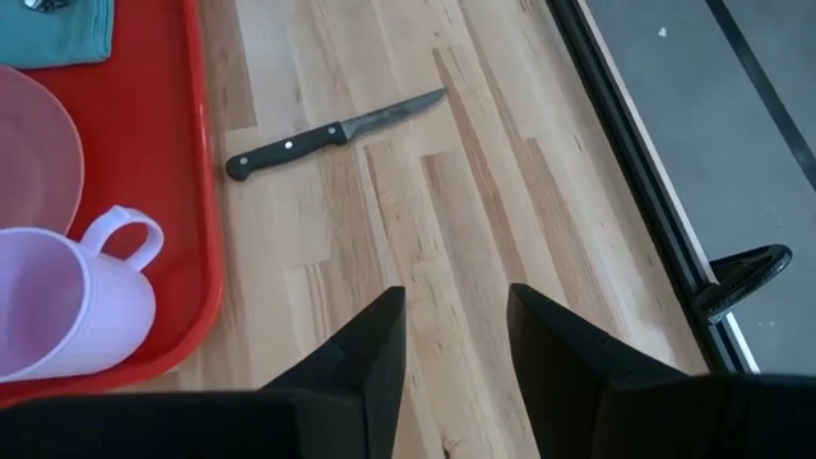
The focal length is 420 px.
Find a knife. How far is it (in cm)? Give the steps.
Location: (338, 133)
Endpoints: (227, 172), (444, 94)
Apparent size = sqrt((444 - 227)^2 + (172 - 94)^2) = 231 px
Real size ≈ 20.9 cm
Distance from the camera = focal length * real size / apparent size = 420 * 20.9 / 231 = 38.0 cm
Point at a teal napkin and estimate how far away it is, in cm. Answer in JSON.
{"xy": [64, 37], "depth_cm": 37.4}
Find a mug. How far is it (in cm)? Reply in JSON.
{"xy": [103, 291], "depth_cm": 24.6}
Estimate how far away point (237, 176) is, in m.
0.35
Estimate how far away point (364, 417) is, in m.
0.06
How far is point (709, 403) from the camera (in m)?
0.04
